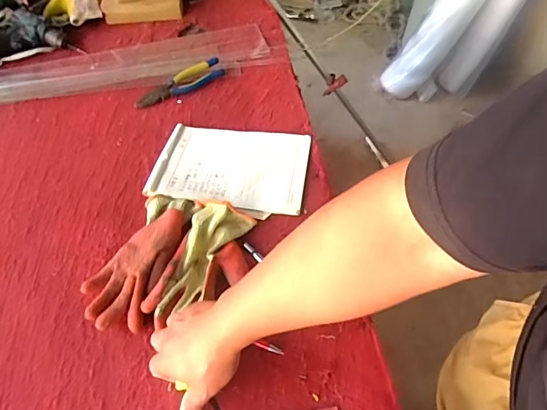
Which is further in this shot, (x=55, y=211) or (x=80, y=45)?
(x=80, y=45)

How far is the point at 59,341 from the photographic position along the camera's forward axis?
1.963ft

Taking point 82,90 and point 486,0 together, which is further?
point 486,0

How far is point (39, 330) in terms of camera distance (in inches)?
23.96

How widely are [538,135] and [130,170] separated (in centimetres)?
69.0

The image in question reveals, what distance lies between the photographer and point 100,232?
27.72 inches

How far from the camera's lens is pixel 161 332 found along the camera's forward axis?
54.7cm

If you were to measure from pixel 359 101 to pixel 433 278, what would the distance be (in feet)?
6.60

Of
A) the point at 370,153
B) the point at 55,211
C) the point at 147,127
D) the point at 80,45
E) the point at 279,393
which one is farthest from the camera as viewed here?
the point at 370,153

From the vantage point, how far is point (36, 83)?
94.4cm

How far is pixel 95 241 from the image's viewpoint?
69.2 centimetres

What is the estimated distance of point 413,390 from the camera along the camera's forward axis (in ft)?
4.25

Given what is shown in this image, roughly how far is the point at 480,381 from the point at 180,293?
1.386 ft

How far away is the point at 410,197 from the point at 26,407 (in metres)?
0.56

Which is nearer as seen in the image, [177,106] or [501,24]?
[177,106]

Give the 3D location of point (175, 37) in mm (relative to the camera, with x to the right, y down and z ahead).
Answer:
(-236, -403, 1032)

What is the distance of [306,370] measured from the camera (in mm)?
557

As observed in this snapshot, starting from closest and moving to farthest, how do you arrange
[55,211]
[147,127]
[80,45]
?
[55,211], [147,127], [80,45]

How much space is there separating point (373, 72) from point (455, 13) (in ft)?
1.52

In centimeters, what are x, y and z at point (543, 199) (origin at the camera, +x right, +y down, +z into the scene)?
(14.0, -0.3, 22.3)

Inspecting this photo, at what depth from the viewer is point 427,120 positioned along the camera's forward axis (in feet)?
6.65

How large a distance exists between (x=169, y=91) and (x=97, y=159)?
0.20 m

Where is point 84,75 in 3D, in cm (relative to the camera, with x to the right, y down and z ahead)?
(-41.8, -28.5, 94.8)
